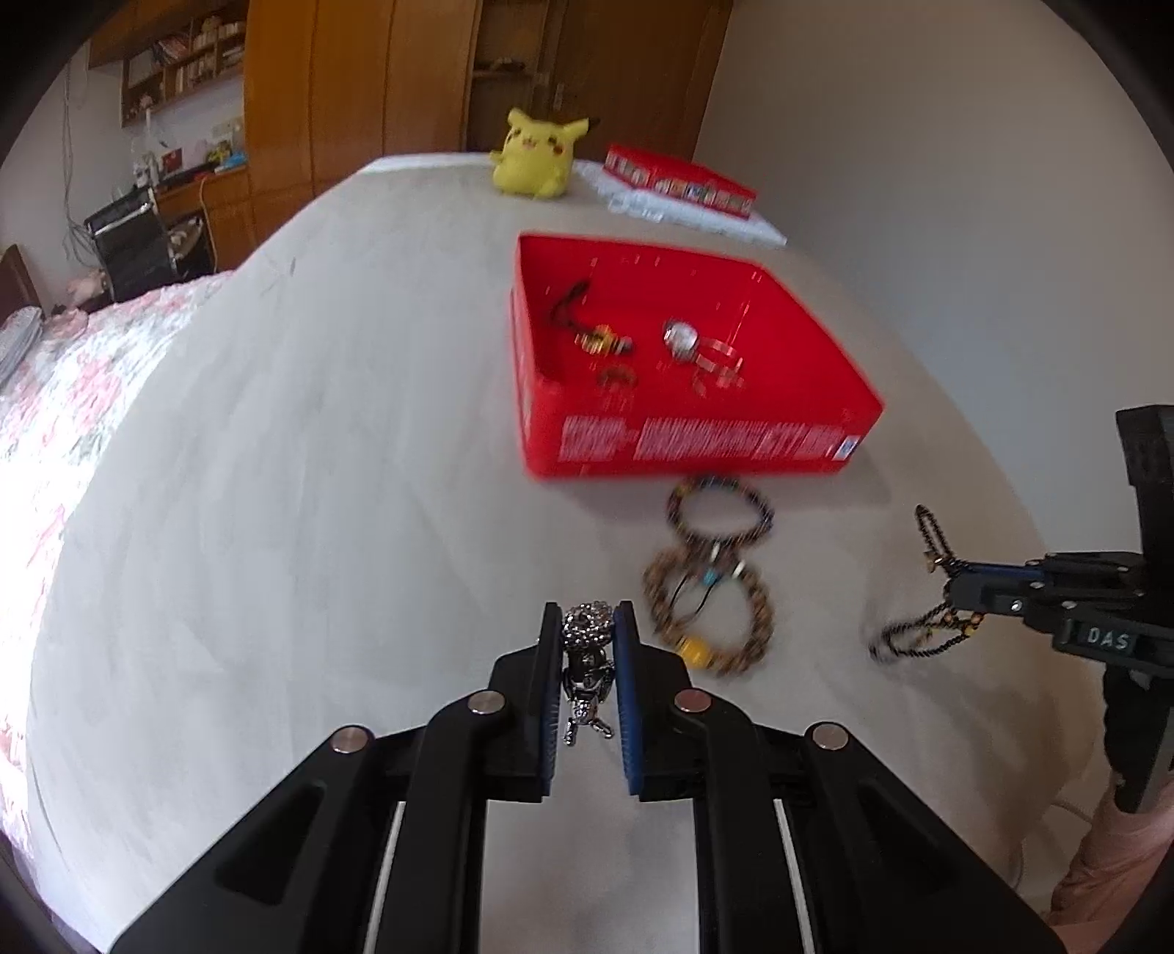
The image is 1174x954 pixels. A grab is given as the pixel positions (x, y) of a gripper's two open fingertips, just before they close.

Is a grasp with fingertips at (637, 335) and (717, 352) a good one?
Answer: Yes

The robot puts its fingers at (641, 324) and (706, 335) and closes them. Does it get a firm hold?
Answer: No

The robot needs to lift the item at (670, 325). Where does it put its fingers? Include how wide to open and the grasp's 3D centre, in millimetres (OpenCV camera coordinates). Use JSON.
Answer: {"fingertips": [[651, 340], [704, 350]], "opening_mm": 50, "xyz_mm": [80, -136, 374]}

